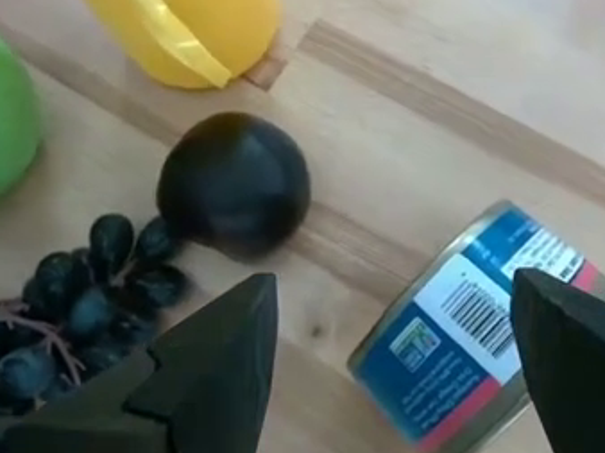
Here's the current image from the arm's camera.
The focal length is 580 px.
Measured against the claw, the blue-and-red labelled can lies right.
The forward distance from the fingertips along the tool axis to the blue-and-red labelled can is 0.040 m.
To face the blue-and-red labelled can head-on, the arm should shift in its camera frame down.
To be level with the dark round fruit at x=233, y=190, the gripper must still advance 0.094 m.
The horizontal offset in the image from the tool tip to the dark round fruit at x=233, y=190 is 0.051 m to the left.
